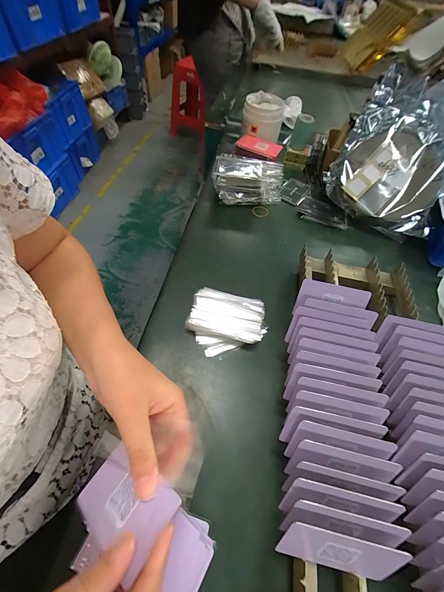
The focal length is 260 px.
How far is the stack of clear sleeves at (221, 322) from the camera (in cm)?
35.8
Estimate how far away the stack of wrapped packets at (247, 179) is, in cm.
53.0
